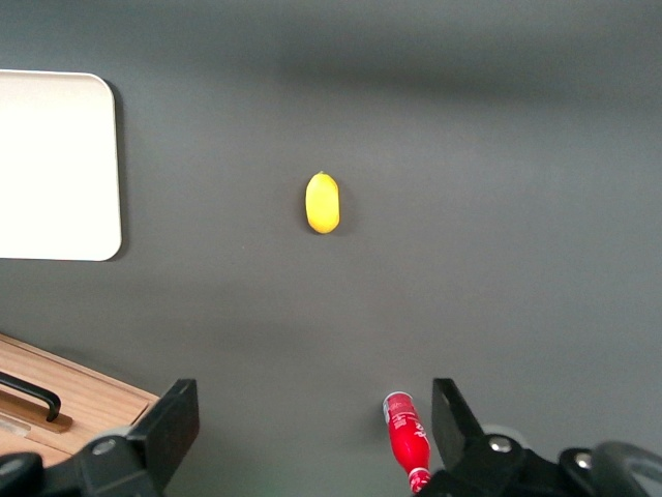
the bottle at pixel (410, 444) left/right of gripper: right
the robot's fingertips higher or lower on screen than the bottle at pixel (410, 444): higher
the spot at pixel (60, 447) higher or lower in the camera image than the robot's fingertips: lower
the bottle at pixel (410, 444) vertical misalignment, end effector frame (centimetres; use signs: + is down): 24.9
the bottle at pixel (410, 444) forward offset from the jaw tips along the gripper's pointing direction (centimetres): 33.8
